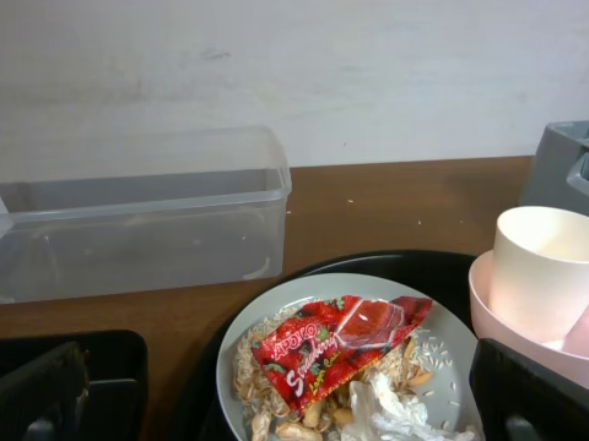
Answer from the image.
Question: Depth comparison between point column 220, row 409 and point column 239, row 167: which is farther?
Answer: point column 239, row 167

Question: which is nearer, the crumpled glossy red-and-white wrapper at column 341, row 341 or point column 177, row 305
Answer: crumpled glossy red-and-white wrapper at column 341, row 341

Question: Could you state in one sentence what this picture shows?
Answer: The picture shows a tabletop with a plate of scraps and a red wrapper, surrounded by a clear plastic container, a cream cup and a pinkish bowl.

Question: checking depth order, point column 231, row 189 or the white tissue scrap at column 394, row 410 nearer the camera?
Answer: white tissue scrap at column 394, row 410

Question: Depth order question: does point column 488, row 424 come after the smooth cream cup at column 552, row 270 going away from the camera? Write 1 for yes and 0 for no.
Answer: 0

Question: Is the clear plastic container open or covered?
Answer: The clear plastic container is open.

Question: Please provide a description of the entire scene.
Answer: A brown tabletop against a pale wall holds a clear plastic container on the left and a plate of food scraps and litter in the middle, including a red wrapper and crumpled white tissue. On the right are a cream cup, a pinkish bowl and part of a grey object. Dark gripper parts are visible at the lower edges of the photo.

